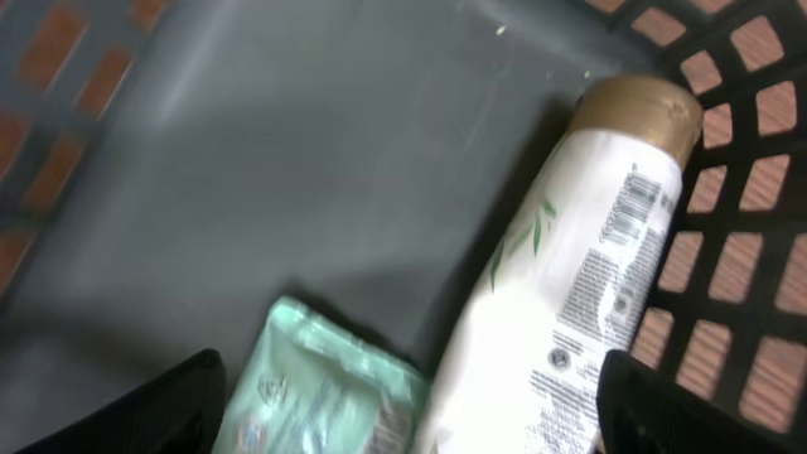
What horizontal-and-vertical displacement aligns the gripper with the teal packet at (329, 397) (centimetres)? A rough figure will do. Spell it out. left three centimetres / down six centimetres
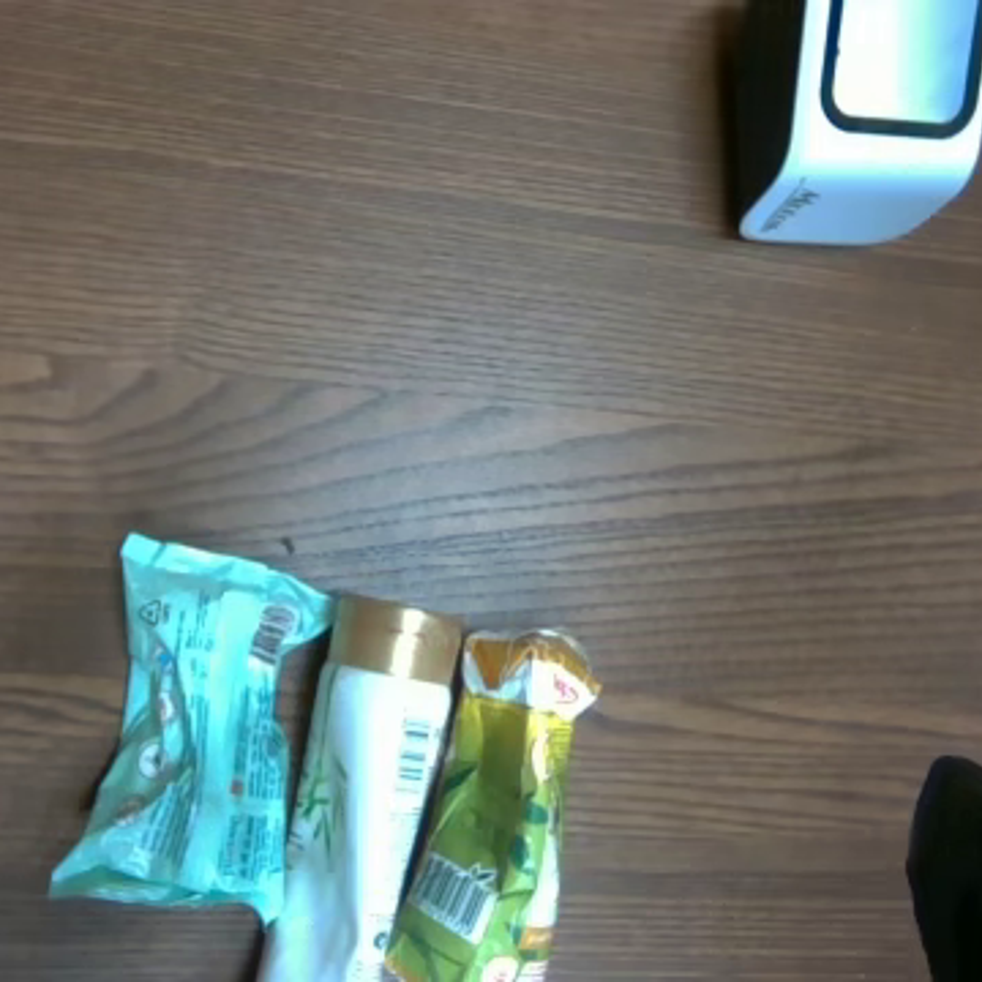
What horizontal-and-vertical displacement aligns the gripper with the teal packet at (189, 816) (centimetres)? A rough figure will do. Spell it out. left eight centimetres / down sixteen centimetres
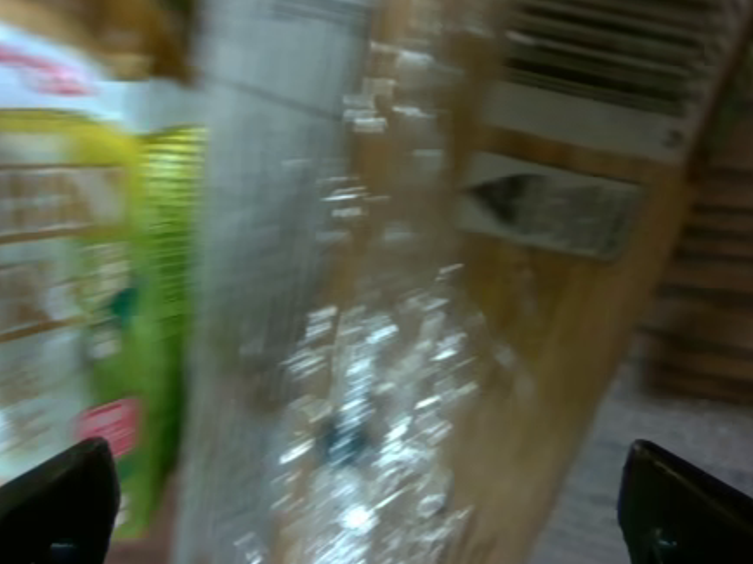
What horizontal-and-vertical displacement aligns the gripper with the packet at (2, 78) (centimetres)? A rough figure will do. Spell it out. left six centimetres / up six centimetres
